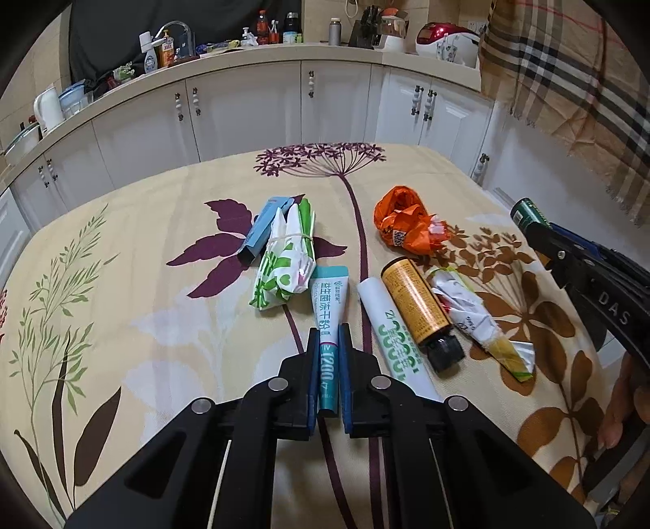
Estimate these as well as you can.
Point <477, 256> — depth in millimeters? ~186 mm
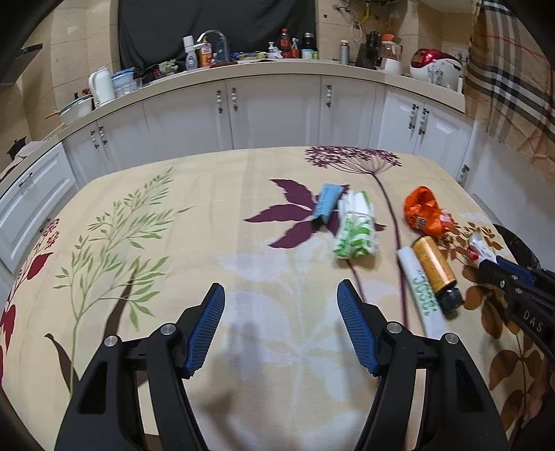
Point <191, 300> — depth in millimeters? ~149 mm
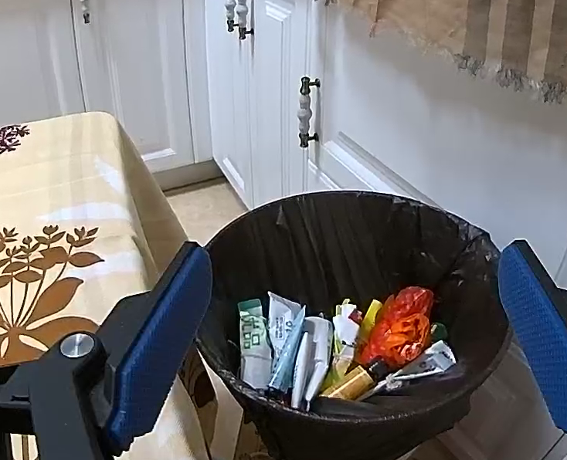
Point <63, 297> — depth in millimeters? ~280 mm
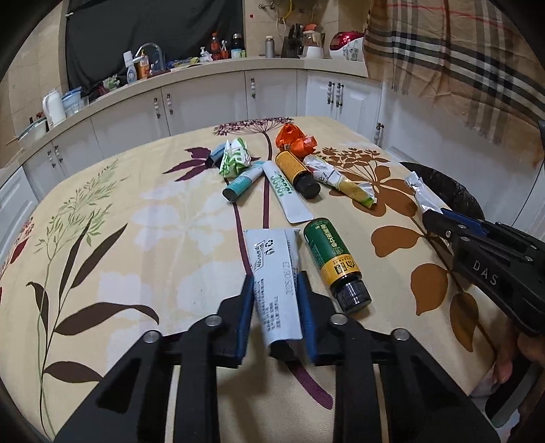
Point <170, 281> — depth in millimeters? ~141 mm
